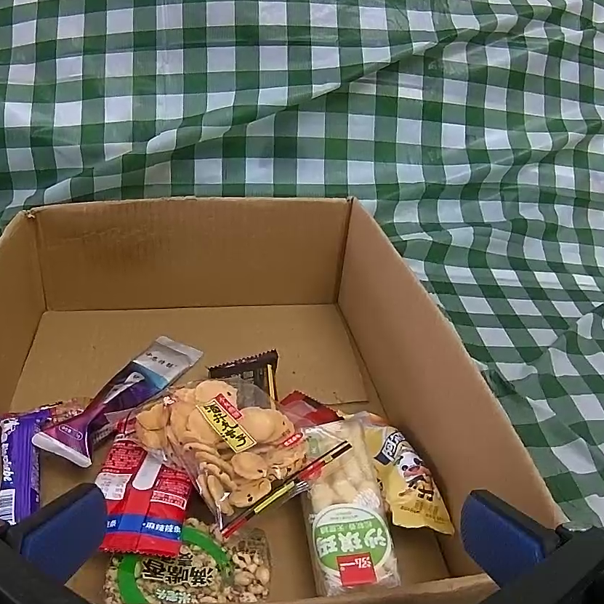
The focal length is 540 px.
Splitting the image down the middle and listing items per half, on which half's list, right or left, does the green peanut pack @ 186,575 appear?
Answer: left
If x were measured leftward from the right edge, which of the green peanut pack @ 186,575 and the image centre would have the higher x, the object or the centre?
Answer: the object
After rotating the picture half a turn, is the white-and-green stick pack @ 352,530 on the right or left of the purple chocolate bar @ 17,466?
Answer: left
Which side of the purple chocolate bar @ 17,466, right or left, should a spoon go if it must sit between the purple chocolate bar @ 17,466 and the white-and-green stick pack @ 352,530 in the picture?
Answer: right
